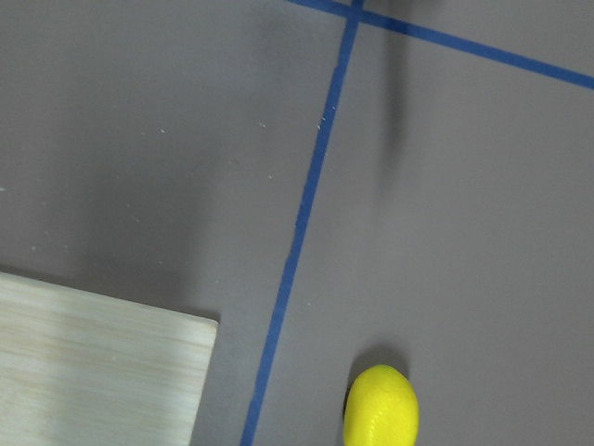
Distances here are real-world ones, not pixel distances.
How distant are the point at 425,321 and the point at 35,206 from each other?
0.325 meters

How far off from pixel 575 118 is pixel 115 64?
37.7 centimetres

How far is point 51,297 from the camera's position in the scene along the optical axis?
1.059 ft

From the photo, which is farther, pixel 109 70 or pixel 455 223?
pixel 455 223

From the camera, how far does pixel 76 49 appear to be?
1.074 ft

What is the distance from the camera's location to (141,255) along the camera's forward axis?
1.114 ft

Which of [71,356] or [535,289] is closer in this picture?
[71,356]

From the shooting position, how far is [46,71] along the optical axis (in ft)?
1.072

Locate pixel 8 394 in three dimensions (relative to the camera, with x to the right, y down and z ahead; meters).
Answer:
(-0.219, 0.131, 0.323)

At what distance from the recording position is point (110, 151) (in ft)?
1.095

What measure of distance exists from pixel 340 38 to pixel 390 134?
0.086m

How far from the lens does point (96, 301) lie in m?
0.326

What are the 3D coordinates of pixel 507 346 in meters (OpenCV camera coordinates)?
(0.178, 0.106, 0.365)

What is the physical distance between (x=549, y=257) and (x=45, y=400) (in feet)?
1.381

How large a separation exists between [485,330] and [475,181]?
0.126 metres

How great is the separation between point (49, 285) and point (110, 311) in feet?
0.165

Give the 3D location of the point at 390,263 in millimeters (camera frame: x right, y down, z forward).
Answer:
(76, 34, 354)

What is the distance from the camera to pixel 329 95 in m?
0.344

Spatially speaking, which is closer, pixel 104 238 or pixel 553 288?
pixel 104 238

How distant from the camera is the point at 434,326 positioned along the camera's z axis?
0.359 meters

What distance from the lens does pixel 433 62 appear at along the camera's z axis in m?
0.348
